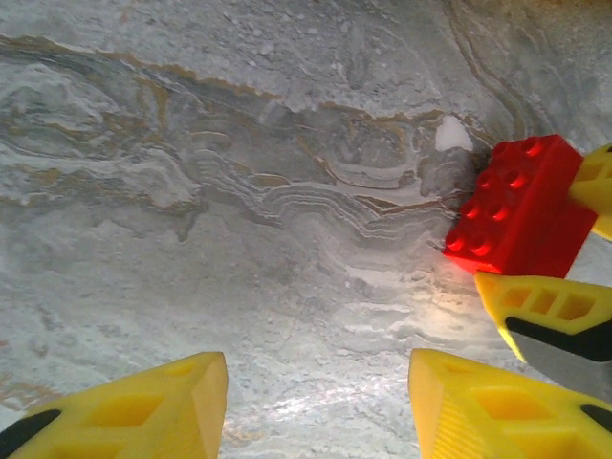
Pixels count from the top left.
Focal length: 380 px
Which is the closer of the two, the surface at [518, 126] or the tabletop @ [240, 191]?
The tabletop @ [240, 191].
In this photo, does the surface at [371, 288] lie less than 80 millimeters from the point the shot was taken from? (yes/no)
No.
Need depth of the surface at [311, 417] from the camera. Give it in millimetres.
Approx. 164 millimeters.
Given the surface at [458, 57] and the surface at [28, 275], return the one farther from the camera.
The surface at [458, 57].
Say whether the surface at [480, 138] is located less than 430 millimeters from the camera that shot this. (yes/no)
Yes.
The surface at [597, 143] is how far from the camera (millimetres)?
Approx. 210 millimeters.
